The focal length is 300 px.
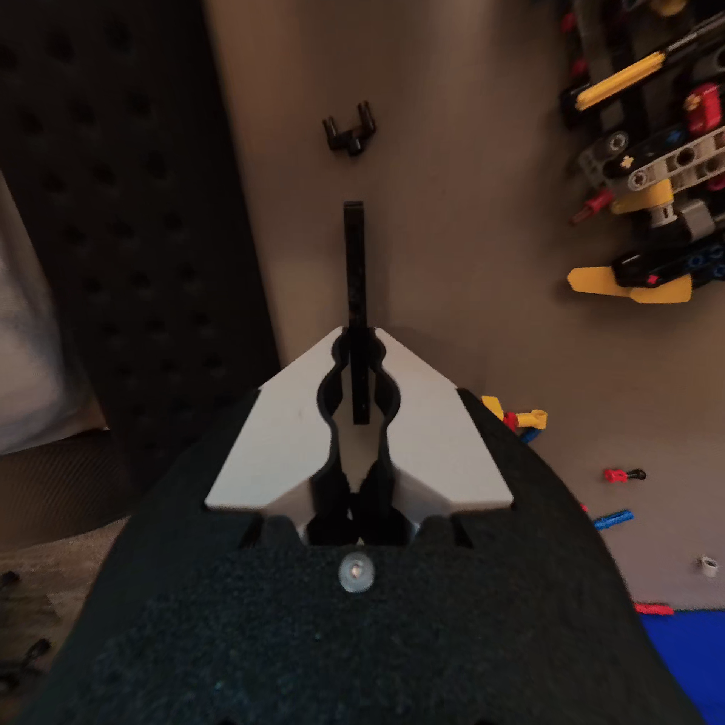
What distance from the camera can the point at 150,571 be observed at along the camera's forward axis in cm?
5.3

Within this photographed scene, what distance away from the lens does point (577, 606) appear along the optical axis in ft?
0.160

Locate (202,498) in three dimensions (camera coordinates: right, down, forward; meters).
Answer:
(-0.034, 0.029, 0.065)

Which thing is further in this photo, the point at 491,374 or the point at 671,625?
the point at 671,625

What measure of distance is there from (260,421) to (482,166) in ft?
0.476

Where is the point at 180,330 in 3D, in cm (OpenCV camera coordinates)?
(-8.8, -1.6, 14.7)

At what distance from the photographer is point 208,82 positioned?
0.417 feet

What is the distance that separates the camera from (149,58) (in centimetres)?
11.6

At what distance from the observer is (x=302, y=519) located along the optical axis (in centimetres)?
7.1

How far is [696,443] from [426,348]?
163 mm

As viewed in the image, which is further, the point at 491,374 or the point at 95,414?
the point at 95,414

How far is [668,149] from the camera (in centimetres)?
11.1

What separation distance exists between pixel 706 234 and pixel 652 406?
0.305 feet

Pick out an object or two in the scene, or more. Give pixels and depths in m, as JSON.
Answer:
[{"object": "long thin black beam", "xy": [355, 274], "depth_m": 0.134}]

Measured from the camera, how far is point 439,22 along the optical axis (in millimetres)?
124

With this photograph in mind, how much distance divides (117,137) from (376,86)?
0.110 m

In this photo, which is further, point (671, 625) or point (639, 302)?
point (671, 625)

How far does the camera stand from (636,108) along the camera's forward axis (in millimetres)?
121
